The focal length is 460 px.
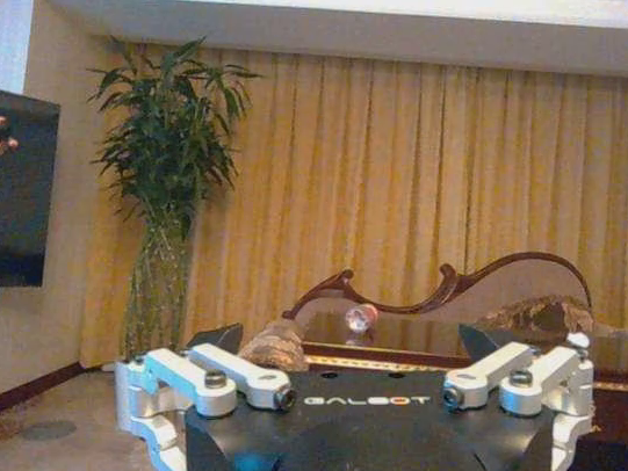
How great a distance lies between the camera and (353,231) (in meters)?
3.104

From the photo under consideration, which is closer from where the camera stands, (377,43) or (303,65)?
(377,43)

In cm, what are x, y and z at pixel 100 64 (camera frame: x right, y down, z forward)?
(-145.0, -116.5, 311.4)

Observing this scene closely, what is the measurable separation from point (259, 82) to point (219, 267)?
1302 millimetres

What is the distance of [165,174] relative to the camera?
7.931 feet

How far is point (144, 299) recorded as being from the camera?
8.543ft

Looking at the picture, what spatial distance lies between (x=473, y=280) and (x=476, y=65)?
147.6cm

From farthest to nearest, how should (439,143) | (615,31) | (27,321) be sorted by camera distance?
(439,143) → (27,321) → (615,31)

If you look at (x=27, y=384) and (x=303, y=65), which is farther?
(x=303, y=65)

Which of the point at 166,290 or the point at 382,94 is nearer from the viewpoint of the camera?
the point at 166,290

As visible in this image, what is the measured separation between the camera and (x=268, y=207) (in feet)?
10.380

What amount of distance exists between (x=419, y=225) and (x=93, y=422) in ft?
7.321

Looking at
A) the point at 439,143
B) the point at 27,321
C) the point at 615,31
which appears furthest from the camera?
the point at 439,143

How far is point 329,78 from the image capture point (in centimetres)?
316.7

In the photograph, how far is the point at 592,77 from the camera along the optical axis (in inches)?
121.11

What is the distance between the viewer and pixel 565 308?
7.305 ft

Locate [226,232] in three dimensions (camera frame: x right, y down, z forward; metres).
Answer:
(-0.597, -0.021, 3.174)

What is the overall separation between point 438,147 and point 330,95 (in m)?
0.828

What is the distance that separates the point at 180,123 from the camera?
243.1cm

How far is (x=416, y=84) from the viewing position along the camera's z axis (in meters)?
3.123

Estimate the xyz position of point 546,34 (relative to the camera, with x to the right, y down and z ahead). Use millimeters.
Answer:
(1263, -1097, 2408)

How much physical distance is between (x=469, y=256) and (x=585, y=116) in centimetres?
127.0

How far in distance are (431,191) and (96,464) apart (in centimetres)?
240.3
